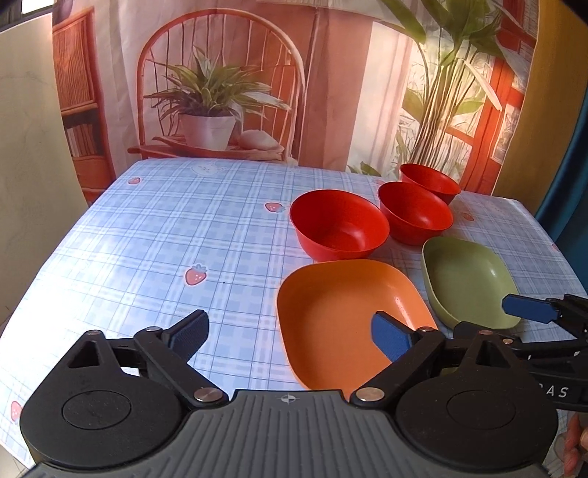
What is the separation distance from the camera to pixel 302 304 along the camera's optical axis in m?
0.260

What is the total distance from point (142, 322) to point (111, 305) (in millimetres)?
49

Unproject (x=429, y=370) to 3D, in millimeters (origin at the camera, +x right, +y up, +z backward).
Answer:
(45, -40, -73)

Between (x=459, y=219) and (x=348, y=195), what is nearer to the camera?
(x=348, y=195)

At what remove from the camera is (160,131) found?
61.4cm

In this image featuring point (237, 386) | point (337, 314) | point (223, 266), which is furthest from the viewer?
point (223, 266)

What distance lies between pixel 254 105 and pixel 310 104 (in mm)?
122

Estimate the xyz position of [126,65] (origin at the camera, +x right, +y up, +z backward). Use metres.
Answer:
(-0.411, 0.458, -0.486)

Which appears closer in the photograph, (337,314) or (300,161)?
(337,314)

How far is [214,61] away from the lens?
1.568 ft

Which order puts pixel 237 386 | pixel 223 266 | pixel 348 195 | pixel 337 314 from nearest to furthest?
pixel 237 386
pixel 337 314
pixel 223 266
pixel 348 195

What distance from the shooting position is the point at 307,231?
0.335 m

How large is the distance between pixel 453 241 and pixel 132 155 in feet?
2.658

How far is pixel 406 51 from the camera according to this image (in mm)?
407

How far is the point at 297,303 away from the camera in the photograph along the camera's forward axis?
25.7 centimetres

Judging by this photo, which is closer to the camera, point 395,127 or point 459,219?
point 459,219

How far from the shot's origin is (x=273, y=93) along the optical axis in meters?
0.518

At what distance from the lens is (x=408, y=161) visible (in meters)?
0.578

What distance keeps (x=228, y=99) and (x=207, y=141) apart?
0.121m

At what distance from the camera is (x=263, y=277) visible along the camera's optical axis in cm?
30.2

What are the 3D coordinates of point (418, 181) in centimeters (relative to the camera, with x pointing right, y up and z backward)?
(24.5, 12.3, -46.7)

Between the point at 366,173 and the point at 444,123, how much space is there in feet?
0.747

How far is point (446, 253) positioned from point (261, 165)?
1.187 feet
